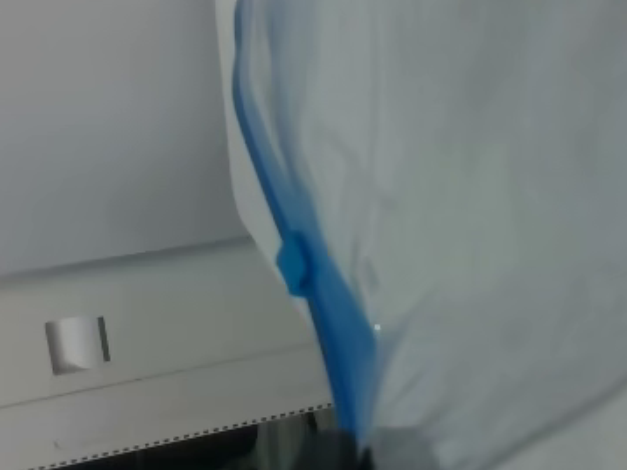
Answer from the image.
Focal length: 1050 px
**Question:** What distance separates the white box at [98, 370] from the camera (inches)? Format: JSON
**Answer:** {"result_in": 48.2}

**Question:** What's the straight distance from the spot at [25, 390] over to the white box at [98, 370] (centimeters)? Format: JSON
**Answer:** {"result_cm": 8.5}

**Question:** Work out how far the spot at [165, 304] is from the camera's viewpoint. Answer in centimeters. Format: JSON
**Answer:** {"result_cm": 119.7}

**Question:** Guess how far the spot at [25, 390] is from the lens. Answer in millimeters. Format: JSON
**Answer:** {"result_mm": 1217}

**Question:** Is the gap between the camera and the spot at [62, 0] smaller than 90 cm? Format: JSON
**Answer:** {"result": true}

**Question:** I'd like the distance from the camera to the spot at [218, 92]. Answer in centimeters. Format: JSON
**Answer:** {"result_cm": 76.1}

